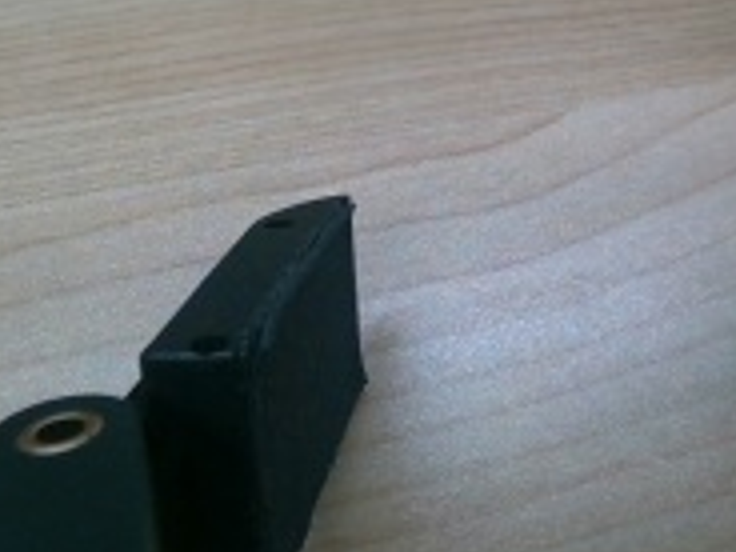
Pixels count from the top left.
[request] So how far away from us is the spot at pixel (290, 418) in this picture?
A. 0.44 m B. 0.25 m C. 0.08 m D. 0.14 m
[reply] C
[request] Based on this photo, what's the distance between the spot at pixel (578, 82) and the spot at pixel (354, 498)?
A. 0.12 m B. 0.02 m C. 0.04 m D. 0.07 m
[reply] D
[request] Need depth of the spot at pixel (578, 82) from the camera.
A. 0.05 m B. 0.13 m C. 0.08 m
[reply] B
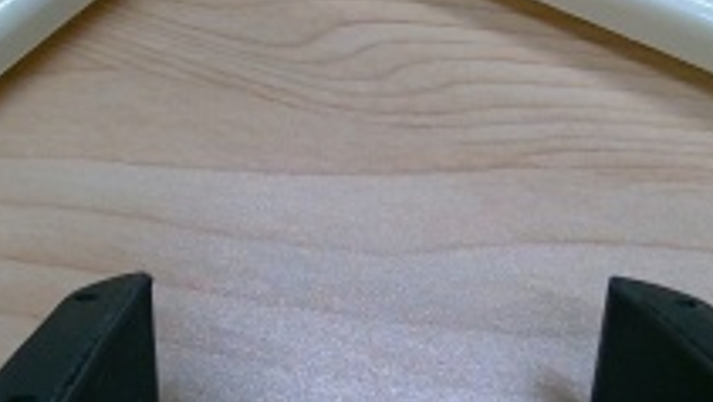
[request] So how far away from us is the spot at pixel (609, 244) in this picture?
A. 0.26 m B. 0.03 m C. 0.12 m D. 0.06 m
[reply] C
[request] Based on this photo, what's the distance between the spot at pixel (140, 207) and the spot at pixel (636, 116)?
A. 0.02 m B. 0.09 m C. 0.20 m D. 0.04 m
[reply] B
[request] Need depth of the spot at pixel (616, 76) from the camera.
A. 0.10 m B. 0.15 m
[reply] B
